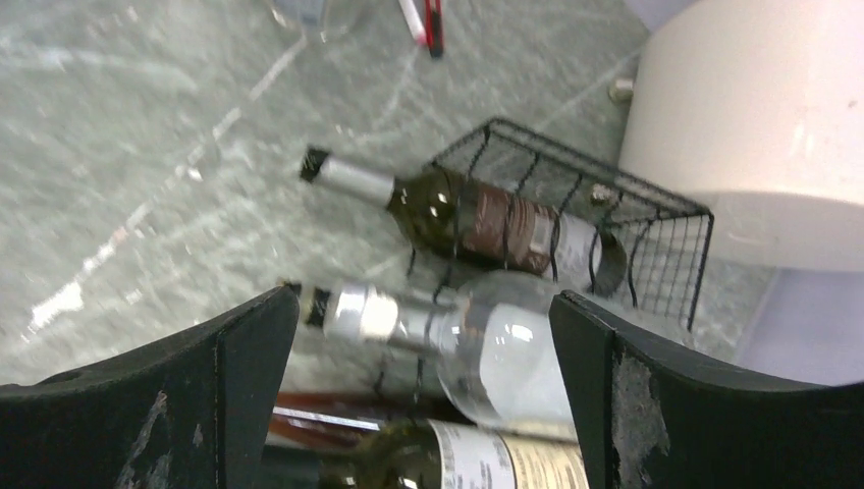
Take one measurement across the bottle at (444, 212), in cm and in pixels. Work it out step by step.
Actual span ≈ 28.6 cm
Edges: (302, 162), (624, 275)
Apparent span = sqrt((624 - 302)^2 + (275 - 162)^2) = 341 px
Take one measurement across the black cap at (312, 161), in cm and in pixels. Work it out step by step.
Actual span ≈ 2.5 cm
Edges: (304, 179), (320, 148)
Apparent span = sqrt((320 - 304)^2 + (179 - 148)^2) = 35 px
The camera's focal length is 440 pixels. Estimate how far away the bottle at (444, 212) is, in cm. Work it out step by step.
Distance = focal length * actual span / apparent span = 440 * 28.6 / 341 = 36.9 cm
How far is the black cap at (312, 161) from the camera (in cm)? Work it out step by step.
Distance = focal length * actual span / apparent span = 440 * 2.5 / 35 = 31.4 cm
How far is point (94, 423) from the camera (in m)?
0.063
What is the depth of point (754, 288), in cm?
57.1
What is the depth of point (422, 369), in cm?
40.0
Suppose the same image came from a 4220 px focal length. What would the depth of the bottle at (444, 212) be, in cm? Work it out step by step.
Distance = focal length * actual span / apparent span = 4220 * 28.6 / 341 = 353.9 cm
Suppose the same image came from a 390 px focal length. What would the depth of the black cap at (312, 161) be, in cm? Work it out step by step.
Distance = focal length * actual span / apparent span = 390 * 2.5 / 35 = 27.9 cm
